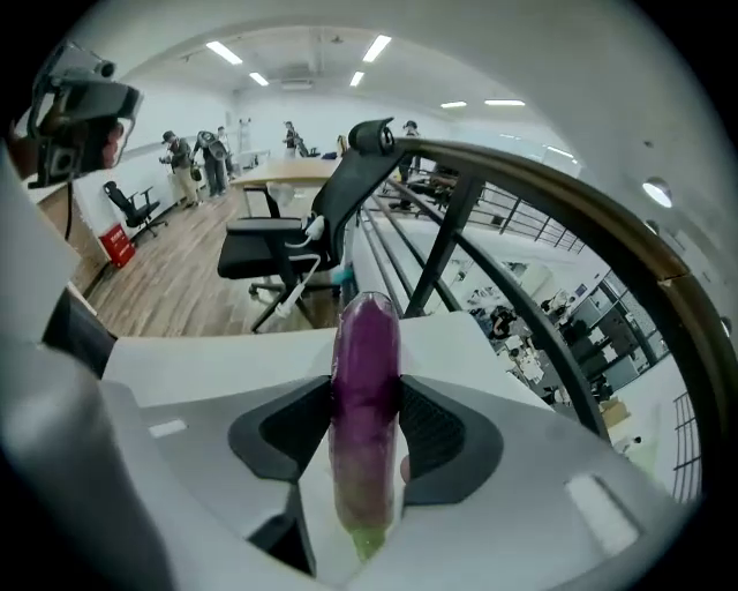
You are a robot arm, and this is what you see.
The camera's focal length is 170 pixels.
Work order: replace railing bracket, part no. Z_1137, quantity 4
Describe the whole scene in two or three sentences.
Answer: A gripper holds a purple eggplant upright above a white surface in a bright, white-walled office. Behind it are a black office chair, a wood-look floor and several people standing in the background. On the right, a dark railing overlooks a lower level with desks and people.
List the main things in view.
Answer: Eggplant, gripper jaws, office chairs, railing, table, people, ceiling lights
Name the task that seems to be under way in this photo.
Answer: Gripping an eggplant
i need the depth for the spot at x=376, y=287
Answer: around 122.4 cm
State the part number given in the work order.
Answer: The part number is Z_1137.
At what distance from the camera does the spot at x=524, y=301 appear?
Answer: around 27.8 cm
Find the depth of the long purple eggplant seen at x=367, y=348.
Answer: around 9.2 cm
